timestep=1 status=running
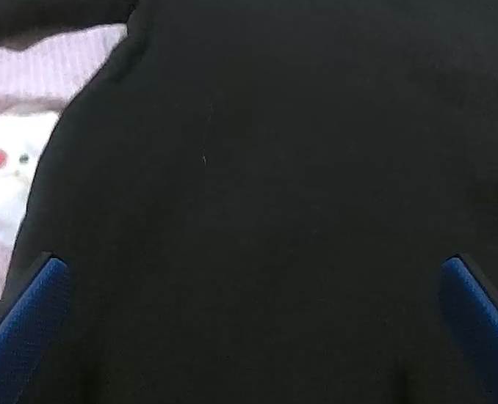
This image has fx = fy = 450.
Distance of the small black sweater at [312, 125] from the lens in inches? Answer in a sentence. I'd estimate 8.0 inches.
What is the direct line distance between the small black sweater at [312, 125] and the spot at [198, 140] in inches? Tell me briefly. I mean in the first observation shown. Around 2.1 inches.
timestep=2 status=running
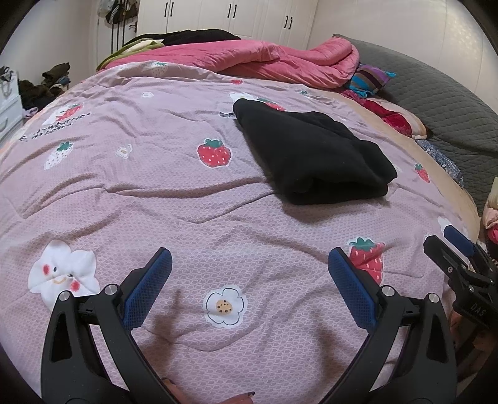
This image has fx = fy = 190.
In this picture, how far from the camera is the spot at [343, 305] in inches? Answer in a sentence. Its depth is about 5.3 inches.
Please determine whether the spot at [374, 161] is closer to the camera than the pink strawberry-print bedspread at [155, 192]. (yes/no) No
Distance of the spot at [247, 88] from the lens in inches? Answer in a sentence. That's 22.6 inches.
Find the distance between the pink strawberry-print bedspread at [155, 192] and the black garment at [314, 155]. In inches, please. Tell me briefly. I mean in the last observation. 7.2 inches or so.
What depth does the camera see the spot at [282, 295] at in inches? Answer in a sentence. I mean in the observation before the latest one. The spot at [282, 295] sits about 6.4 inches away.
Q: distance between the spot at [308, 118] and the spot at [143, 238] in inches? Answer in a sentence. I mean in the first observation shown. It's about 3.7 inches.
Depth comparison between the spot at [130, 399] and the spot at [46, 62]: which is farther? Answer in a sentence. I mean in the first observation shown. The spot at [46, 62] lies farther out.
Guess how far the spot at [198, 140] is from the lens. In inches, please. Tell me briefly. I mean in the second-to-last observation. Approximately 7.6 inches.
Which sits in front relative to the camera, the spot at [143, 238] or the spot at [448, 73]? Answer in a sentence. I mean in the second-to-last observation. The spot at [143, 238] is closest.
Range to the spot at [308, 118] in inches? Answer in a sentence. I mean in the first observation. It's about 8.1 inches away.
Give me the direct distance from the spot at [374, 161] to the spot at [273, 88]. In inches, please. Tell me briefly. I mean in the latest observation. About 21.5 inches, straight-line.
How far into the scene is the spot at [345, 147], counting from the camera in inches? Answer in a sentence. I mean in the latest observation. Its depth is about 9.2 inches.
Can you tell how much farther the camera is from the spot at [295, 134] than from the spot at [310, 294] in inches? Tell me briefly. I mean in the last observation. Estimated 3.5 inches.
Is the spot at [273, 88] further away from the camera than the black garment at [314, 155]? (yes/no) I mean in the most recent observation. Yes
